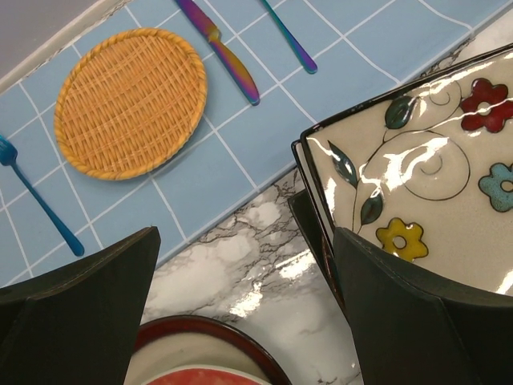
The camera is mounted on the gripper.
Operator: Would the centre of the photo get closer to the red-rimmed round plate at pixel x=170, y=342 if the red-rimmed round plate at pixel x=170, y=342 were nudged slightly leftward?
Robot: No.
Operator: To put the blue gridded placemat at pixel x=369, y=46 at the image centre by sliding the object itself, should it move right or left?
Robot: Left.
